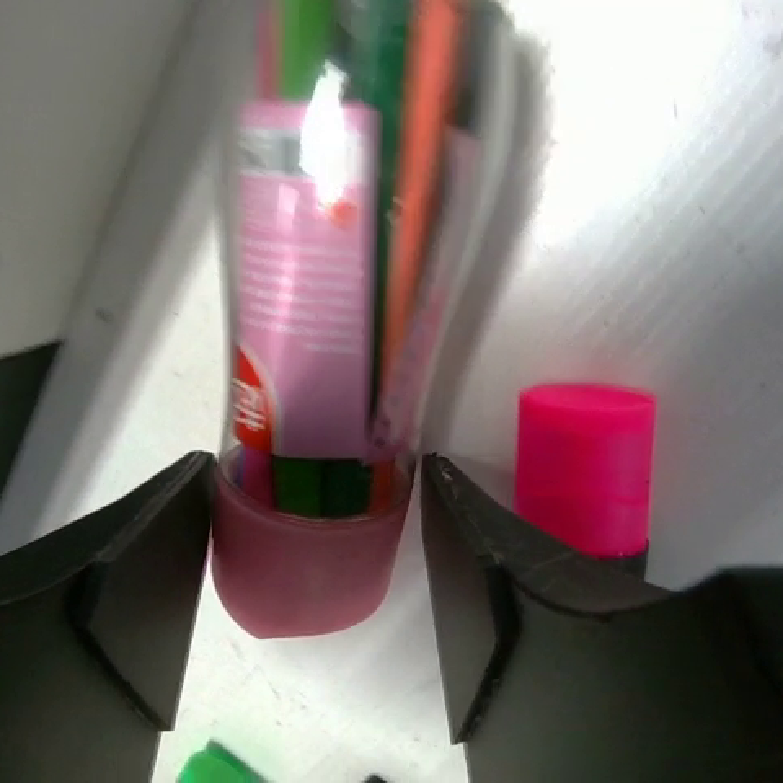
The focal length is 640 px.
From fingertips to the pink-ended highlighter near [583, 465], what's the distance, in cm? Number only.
5.9
